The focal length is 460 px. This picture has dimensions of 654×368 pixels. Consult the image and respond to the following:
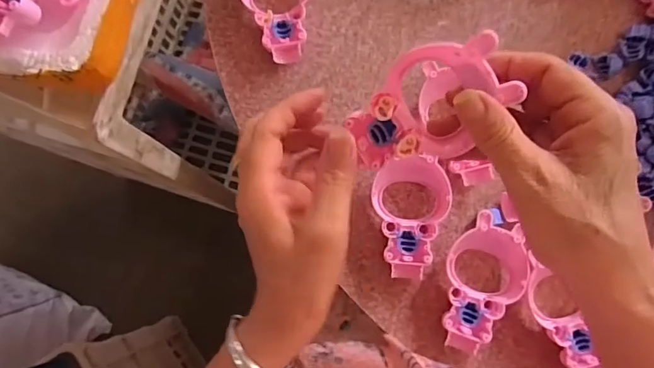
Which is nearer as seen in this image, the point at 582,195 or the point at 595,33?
the point at 582,195

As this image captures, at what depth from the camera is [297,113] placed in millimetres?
262

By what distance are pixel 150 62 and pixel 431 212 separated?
0.750 metres

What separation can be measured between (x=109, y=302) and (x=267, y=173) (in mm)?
1066

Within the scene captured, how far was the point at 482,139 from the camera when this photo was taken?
0.737 feet

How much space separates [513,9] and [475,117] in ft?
0.781

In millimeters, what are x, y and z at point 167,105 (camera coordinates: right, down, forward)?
(-407, -201, 1170)

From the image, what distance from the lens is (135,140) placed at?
1.117 ft

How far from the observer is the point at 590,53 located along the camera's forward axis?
0.400 m

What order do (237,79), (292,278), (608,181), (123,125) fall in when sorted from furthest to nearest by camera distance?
(237,79)
(123,125)
(292,278)
(608,181)

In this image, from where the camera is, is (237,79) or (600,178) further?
(237,79)

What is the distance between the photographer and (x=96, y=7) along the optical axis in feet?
0.875

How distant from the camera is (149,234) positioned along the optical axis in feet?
3.899

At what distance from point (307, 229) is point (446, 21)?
0.261 m

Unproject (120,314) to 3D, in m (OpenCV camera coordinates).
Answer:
(-0.523, 0.330, 1.159)

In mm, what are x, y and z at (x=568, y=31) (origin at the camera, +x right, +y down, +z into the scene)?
(212, -133, 401)

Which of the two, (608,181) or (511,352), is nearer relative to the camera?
(608,181)

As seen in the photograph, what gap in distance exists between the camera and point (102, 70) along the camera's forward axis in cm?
27.6

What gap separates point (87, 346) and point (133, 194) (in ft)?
1.537

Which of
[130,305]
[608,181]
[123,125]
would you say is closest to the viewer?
[608,181]

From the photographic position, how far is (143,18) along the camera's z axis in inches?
12.23

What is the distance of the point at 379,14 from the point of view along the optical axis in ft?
1.326

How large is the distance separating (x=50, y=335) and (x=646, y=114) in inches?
44.49
